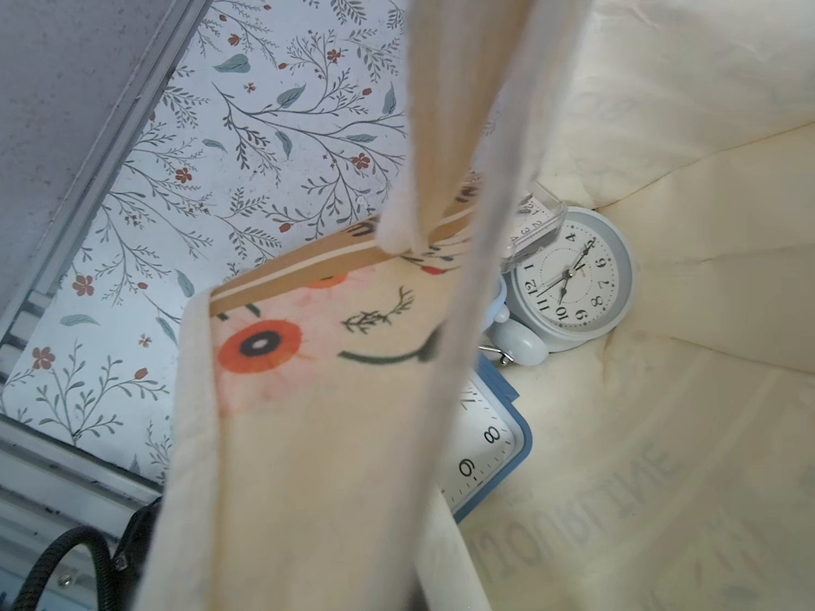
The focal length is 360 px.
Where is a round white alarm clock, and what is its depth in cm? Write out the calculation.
Pixel: (571, 285)
Edges: (509, 356), (621, 235)
Apparent size = sqrt((621 - 509)**2 + (356 - 235)**2) = 165 px
Actual size ~ 11.9 cm
Depth = focal length * actual size / apparent size = 360 * 11.9 / 165 = 26.0 cm
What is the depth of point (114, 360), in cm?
30.5
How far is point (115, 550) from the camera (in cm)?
28.5
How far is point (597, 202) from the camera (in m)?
0.306
